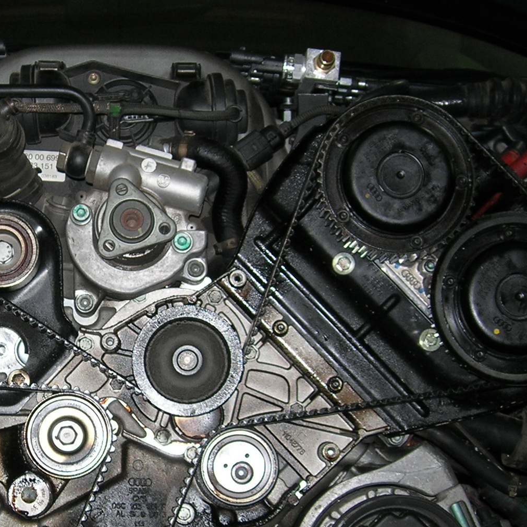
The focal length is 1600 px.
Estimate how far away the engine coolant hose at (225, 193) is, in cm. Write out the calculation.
Edges: (185, 134), (236, 251)
Actual size ≈ 10.2 cm
Size in the image = √((236 − 185)² + (251 − 134)²) = 128 px
Distance = focal length × actual size / size in the image = 1600 × 10.2 / 128 = 127.5 cm
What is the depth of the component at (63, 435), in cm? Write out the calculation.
Edges: (24, 435), (112, 435)
Actual size ≈ 6.8 cm
Size in the image = 112 − 24 = 88 px
Distance = focal length × actual size / size in the image = 1600 × 6.8 / 88 = 123.6 cm
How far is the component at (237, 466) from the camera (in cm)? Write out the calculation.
Edges: (198, 468), (277, 467)
Actual size ≈ 6.1 cm
Size in the image = √((277 − 198)² + (468 − 467)²) = 79 px
Distance = focal length × actual size / size in the image = 1600 × 6.1 / 79 = 123.5 cm
